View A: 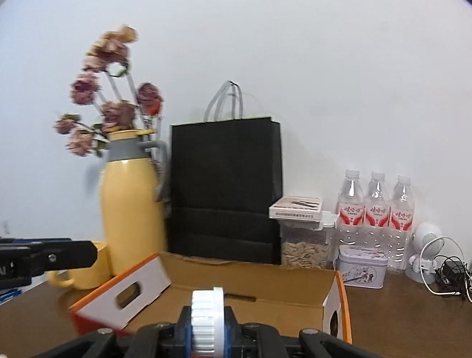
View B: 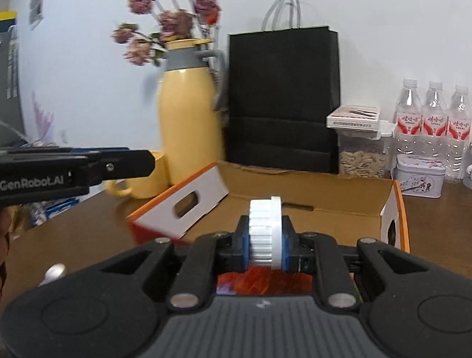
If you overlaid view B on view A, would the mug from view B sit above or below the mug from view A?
Above
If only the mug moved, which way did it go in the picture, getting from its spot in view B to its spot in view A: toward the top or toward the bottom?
Toward the bottom
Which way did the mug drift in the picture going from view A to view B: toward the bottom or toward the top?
Toward the top
